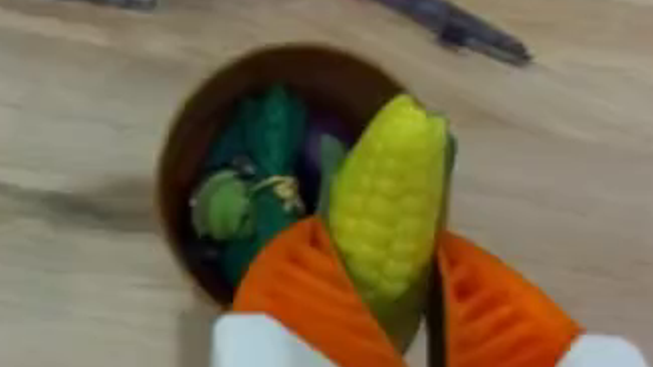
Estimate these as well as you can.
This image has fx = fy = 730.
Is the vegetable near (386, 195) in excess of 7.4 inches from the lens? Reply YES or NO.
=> NO.
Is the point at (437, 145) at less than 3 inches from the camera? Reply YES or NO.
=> NO.
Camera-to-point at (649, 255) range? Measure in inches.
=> 19.4 inches.
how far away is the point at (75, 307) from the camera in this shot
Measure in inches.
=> 16.0 inches.
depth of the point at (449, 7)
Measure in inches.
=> 19.9 inches.
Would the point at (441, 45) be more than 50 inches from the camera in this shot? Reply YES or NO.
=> NO.
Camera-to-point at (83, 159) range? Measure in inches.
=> 17.1 inches.
